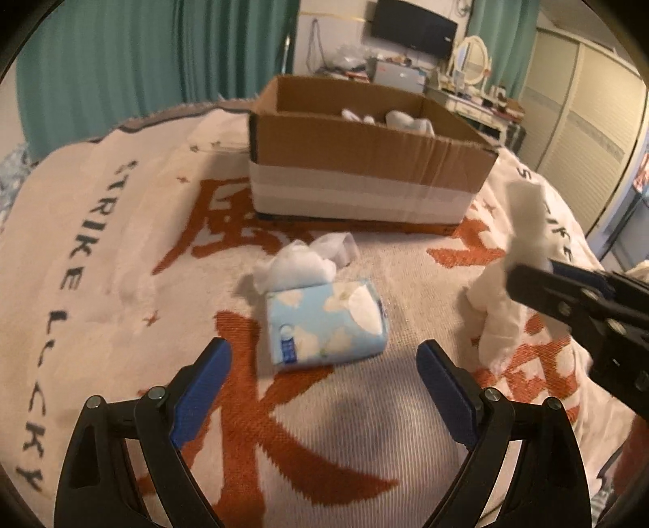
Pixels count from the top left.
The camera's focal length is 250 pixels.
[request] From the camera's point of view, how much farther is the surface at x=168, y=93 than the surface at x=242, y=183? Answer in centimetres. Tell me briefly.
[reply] About 91.3 centimeters.
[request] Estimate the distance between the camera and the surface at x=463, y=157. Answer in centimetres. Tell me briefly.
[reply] Approximately 16.8 centimeters.
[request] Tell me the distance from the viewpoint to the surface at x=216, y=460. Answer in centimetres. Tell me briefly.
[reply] It's roughly 11.1 centimeters from the lens.
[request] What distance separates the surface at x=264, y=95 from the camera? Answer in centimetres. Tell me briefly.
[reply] 18.0 centimeters.
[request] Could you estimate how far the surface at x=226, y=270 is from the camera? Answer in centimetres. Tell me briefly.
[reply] The camera is 19.7 centimeters from the surface at x=226, y=270.
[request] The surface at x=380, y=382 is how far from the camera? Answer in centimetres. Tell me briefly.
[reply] Close to 14.6 centimeters.
